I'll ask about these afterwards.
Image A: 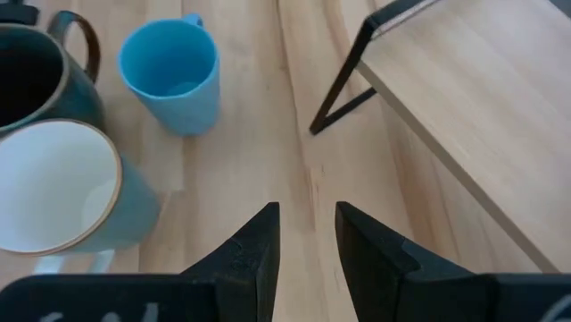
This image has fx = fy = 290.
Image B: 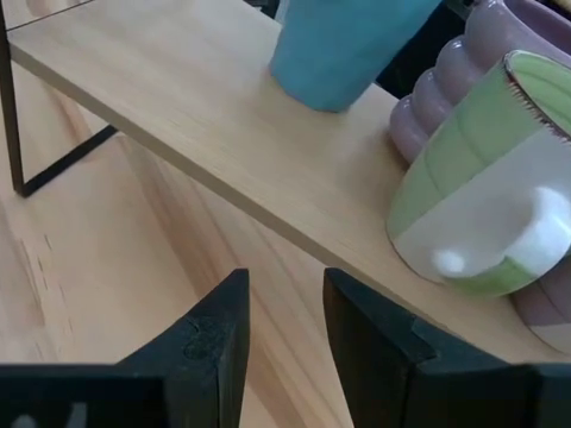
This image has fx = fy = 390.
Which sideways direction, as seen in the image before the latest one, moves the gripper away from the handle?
right

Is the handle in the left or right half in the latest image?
right

